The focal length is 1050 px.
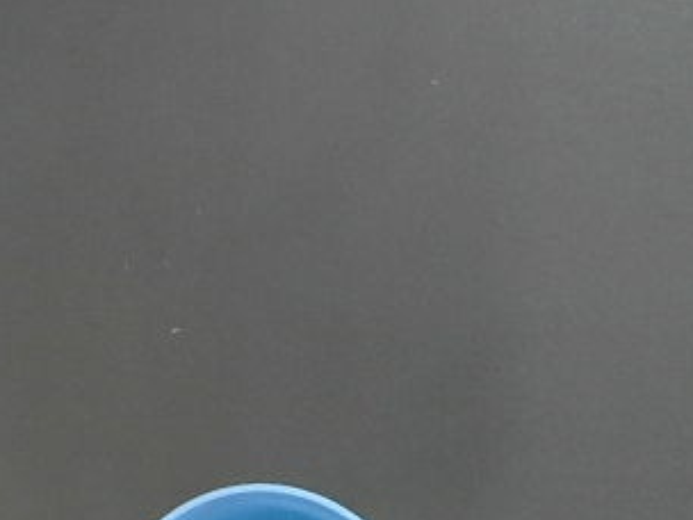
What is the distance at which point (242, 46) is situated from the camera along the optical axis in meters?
0.357

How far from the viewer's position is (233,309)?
0.336m

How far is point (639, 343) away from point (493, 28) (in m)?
0.111

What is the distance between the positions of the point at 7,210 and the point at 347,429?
135mm

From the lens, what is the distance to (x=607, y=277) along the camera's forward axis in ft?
1.104

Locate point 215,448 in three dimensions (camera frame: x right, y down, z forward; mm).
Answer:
(-41, 59, 326)

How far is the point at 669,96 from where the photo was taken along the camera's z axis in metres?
0.349

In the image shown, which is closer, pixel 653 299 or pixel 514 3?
pixel 653 299

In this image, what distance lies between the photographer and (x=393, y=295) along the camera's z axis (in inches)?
13.25

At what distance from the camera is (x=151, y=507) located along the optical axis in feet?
1.057

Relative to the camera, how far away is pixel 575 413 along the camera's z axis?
12.87 inches

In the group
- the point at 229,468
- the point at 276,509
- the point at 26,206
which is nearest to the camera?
the point at 276,509

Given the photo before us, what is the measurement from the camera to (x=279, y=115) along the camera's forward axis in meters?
0.351

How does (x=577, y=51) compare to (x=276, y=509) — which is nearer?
(x=276, y=509)

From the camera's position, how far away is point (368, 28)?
0.357 metres

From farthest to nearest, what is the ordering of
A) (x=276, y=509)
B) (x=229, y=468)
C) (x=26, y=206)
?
(x=26, y=206) > (x=229, y=468) > (x=276, y=509)

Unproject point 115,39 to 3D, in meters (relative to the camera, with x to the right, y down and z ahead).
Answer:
(-0.079, -0.076, 0.359)

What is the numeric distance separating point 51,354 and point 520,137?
166mm

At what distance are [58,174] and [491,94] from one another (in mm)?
145

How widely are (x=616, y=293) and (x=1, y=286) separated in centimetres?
19.6

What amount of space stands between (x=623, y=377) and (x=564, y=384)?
17 millimetres

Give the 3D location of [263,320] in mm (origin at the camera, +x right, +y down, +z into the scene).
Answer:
(-27, 19, 335)

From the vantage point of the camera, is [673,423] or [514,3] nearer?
[673,423]
